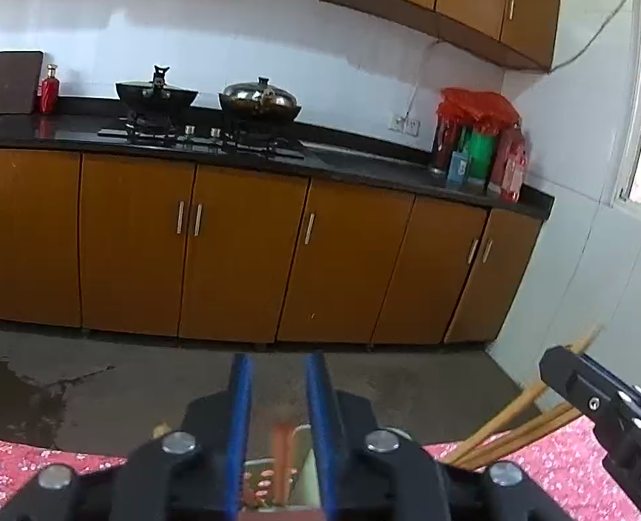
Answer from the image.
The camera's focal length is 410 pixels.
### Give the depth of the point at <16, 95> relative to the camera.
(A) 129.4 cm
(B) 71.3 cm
A

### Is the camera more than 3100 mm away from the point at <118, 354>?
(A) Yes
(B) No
B

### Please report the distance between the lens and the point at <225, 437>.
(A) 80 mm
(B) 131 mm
A

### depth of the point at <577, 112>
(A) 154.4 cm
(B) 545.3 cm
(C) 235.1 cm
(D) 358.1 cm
A

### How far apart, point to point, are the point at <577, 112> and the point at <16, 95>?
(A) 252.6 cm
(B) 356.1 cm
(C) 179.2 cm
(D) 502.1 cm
A

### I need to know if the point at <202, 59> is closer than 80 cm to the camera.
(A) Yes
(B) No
B

